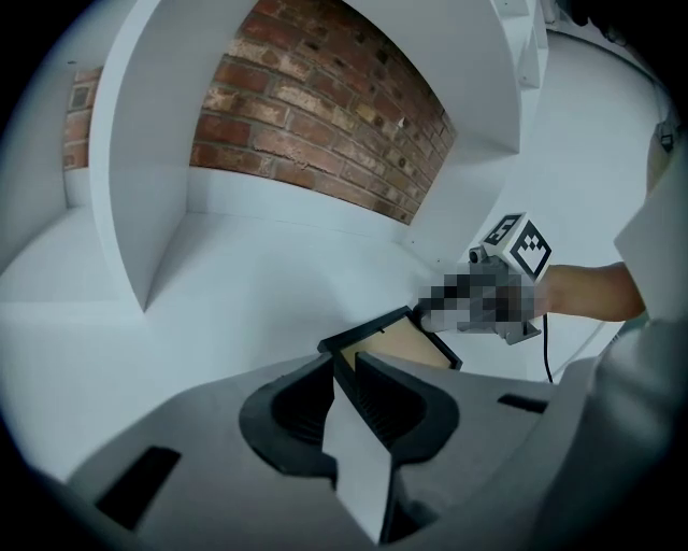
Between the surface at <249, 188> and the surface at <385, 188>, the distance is 464 millimeters.
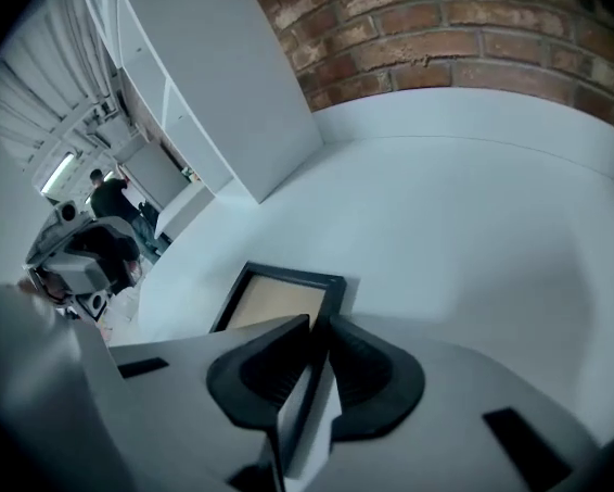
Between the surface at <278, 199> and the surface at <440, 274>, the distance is 253 millimeters.
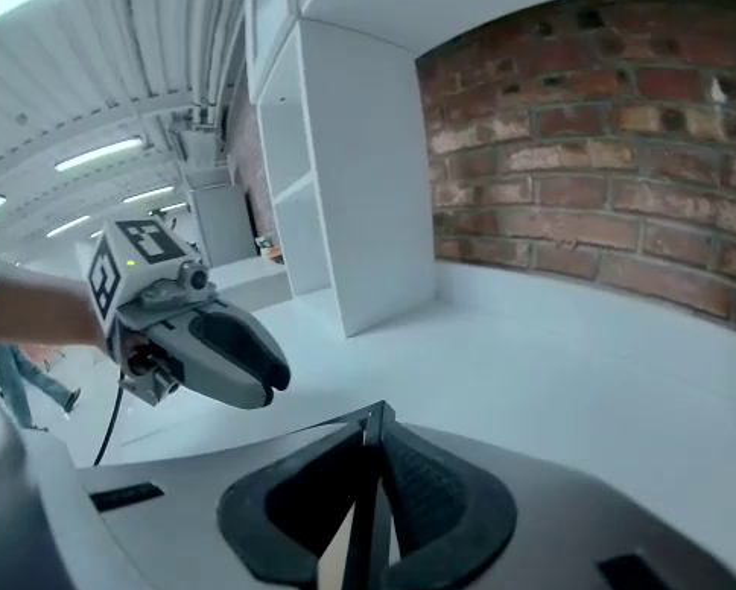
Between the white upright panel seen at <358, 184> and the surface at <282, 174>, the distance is 286 millimeters.
